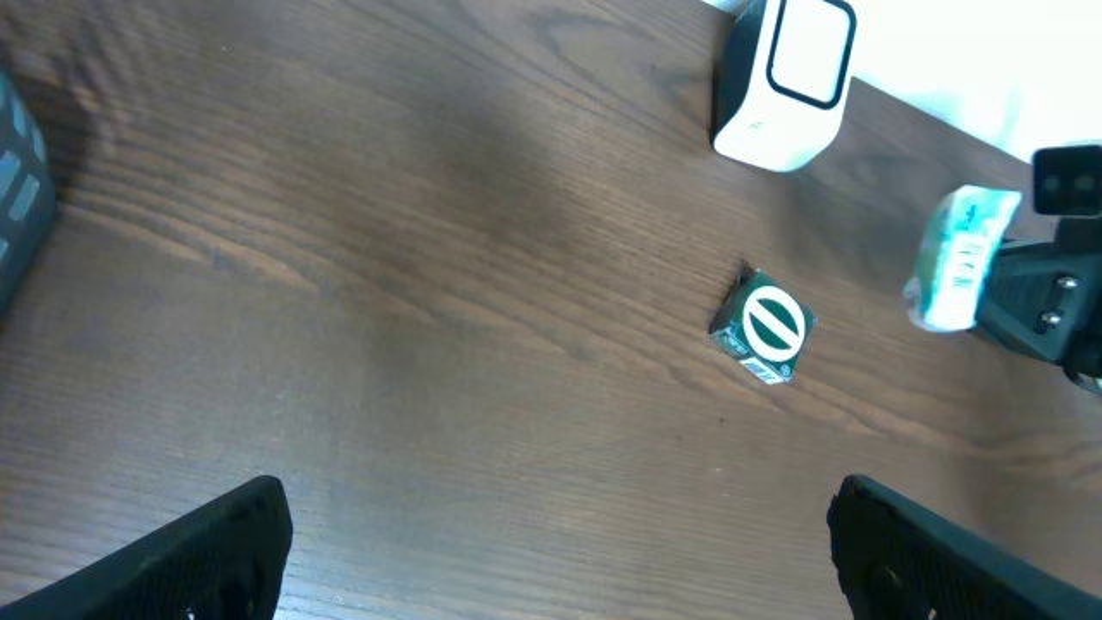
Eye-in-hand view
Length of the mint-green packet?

3.0 in

